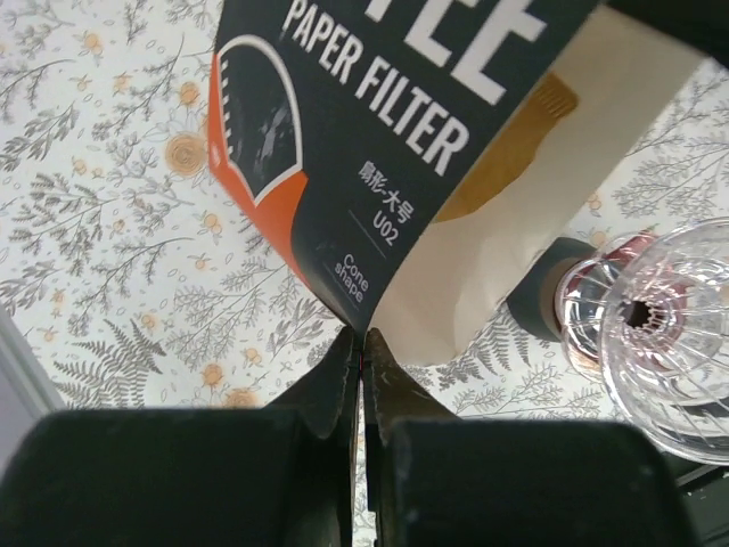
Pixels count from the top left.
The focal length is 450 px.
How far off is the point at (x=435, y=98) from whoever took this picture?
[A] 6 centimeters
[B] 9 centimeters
[B] 9 centimeters
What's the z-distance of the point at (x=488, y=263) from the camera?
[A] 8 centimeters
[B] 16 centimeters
[B] 16 centimeters
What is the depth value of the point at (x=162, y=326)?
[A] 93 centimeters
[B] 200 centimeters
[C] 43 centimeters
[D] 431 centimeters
[C] 43 centimeters
